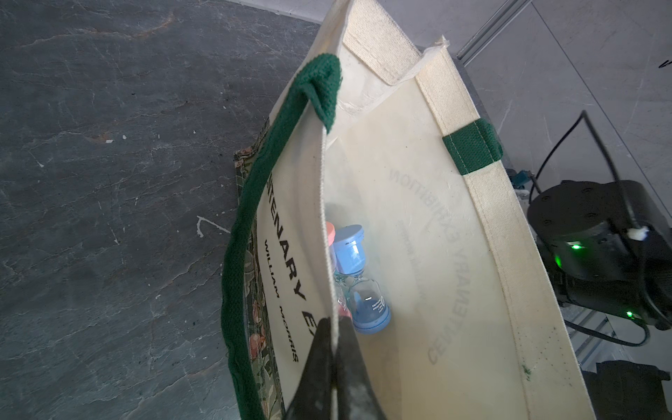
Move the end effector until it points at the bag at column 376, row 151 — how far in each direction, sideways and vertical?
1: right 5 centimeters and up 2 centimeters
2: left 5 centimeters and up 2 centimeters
1

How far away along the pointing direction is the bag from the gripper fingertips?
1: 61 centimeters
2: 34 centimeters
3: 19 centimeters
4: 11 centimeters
3

